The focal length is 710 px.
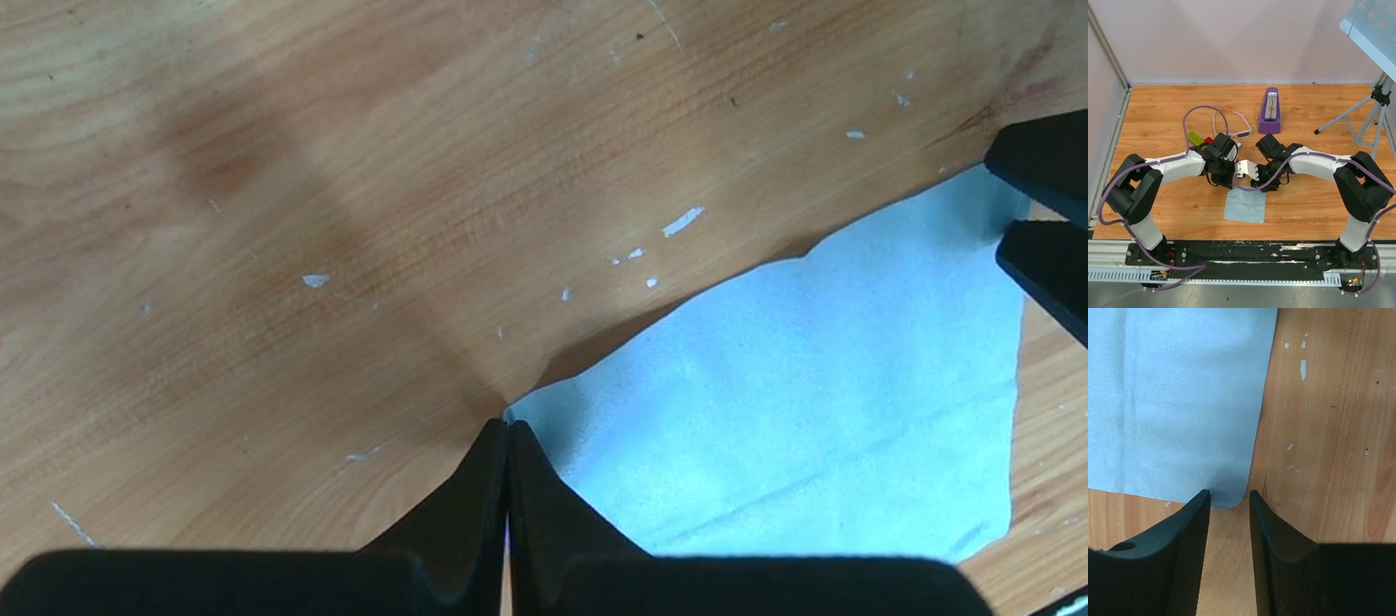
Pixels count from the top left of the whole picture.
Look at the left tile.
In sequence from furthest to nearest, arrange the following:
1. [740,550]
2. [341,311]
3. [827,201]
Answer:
[740,550] → [827,201] → [341,311]

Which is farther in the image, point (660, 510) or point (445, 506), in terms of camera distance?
point (660, 510)

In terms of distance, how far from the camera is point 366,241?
0.405ft

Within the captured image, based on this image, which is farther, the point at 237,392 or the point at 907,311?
the point at 907,311

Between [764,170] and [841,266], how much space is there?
3.3 centimetres

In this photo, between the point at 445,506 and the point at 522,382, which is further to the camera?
the point at 522,382

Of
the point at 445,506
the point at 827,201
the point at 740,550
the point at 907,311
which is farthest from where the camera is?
the point at 740,550

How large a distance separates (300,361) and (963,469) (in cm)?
18.4

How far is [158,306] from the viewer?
0.385 ft

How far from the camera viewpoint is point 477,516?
8.9 cm

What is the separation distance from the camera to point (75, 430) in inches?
4.82

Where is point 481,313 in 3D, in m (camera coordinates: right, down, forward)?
(-0.012, 0.001, 0.137)

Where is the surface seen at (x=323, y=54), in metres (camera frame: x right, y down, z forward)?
(-0.034, -0.039, 0.109)

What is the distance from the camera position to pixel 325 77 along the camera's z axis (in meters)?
0.110

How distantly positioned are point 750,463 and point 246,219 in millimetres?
129

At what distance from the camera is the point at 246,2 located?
103 millimetres

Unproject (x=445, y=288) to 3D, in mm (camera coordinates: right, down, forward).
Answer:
(-18, -4, 132)

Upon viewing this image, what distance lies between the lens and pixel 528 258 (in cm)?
13.5

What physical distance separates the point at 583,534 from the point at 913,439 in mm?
143

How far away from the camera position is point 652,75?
126 mm

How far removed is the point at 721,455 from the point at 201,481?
0.117 metres

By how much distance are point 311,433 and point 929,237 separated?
139 mm

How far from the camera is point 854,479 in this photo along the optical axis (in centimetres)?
19.2
